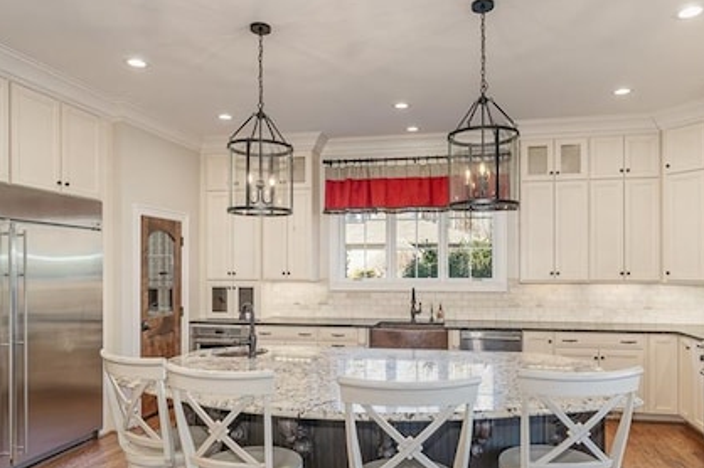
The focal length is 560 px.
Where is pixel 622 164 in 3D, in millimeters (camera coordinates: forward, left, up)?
(5387, -2608, 668)

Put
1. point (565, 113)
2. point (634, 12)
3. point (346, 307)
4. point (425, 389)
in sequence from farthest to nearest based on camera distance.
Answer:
point (346, 307) → point (565, 113) → point (634, 12) → point (425, 389)

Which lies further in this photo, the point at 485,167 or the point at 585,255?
the point at 585,255

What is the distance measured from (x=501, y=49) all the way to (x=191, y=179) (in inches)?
145

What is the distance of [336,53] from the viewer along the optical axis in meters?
3.82

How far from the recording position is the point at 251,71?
419 cm

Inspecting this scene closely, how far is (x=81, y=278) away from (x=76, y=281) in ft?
0.19

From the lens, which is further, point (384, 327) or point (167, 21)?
point (384, 327)

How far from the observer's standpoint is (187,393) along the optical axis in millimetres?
2308

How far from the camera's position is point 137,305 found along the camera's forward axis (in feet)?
16.8

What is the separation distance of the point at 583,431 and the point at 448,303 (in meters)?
3.85

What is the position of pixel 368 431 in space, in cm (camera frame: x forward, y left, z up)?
(255, -8, -92)

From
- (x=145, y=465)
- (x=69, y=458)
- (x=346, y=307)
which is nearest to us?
(x=145, y=465)

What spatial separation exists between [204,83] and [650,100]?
12.1ft

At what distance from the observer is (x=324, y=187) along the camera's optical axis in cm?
629

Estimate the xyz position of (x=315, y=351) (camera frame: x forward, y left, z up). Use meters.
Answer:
(3.72, 0.24, -0.79)

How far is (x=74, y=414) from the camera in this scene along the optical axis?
4.34 meters

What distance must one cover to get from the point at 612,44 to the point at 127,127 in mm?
3936

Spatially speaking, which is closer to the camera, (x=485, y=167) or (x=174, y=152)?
(x=485, y=167)

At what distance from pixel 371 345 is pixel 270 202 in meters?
2.55

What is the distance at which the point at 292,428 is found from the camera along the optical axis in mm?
2519

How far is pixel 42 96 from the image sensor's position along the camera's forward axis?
427 centimetres

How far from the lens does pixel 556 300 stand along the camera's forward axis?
5722 mm
